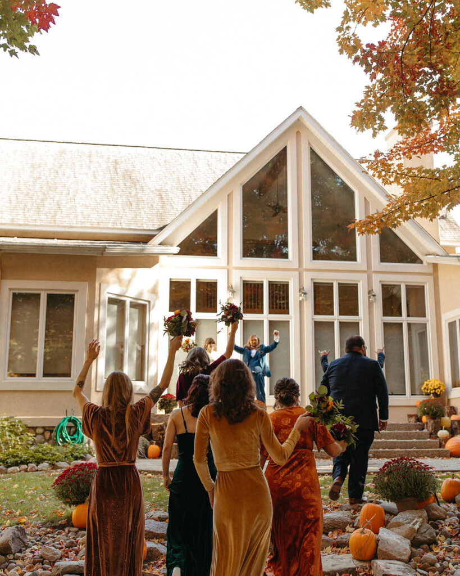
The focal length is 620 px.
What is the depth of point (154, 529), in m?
5.87
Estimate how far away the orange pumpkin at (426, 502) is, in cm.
608.6
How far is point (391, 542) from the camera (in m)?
5.13
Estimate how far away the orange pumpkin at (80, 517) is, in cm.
610.2
